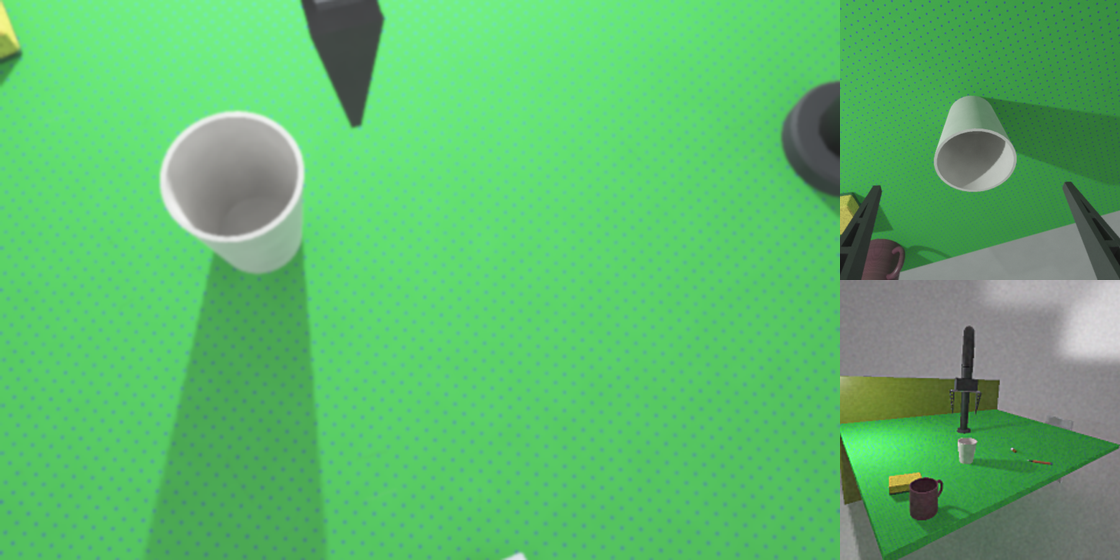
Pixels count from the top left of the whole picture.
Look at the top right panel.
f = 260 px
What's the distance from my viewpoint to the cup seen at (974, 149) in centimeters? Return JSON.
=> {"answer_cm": 35}
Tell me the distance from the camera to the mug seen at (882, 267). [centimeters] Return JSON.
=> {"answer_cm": 46}
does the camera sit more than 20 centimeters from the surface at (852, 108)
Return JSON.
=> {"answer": true}
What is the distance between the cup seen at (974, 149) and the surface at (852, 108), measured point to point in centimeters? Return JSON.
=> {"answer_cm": 17}
